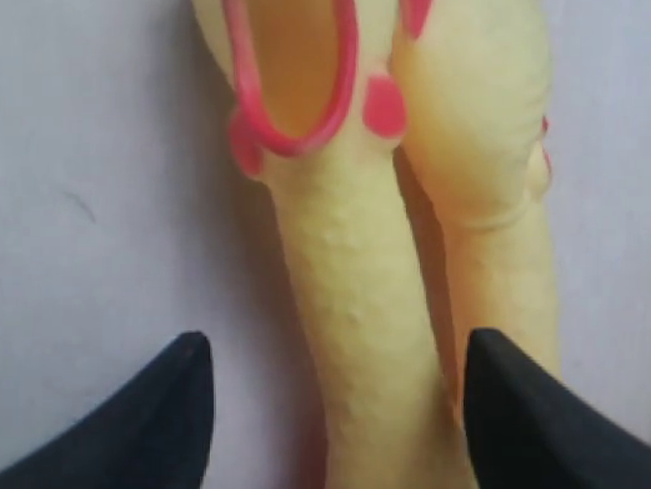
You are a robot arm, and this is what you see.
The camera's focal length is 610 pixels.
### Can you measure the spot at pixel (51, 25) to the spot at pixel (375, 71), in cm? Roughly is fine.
6 centimetres

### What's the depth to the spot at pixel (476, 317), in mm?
148 millimetres

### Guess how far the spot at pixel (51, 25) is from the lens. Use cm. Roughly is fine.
12 centimetres

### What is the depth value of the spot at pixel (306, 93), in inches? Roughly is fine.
4 inches

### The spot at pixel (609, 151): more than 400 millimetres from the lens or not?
no

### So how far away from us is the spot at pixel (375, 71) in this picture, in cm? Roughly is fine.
10 centimetres

